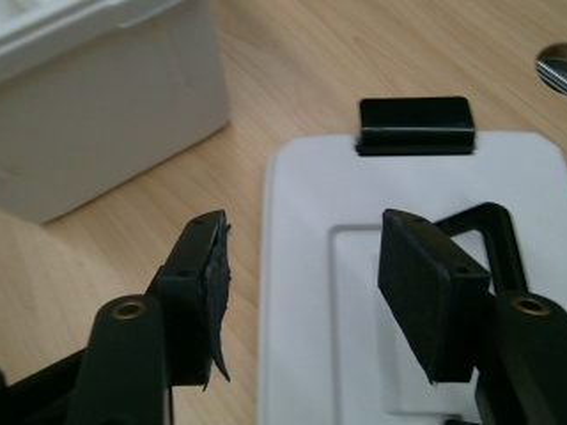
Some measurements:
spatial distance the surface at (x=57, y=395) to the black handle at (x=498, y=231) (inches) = 8.3
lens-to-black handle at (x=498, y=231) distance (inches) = 8.2
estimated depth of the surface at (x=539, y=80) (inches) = 11.0
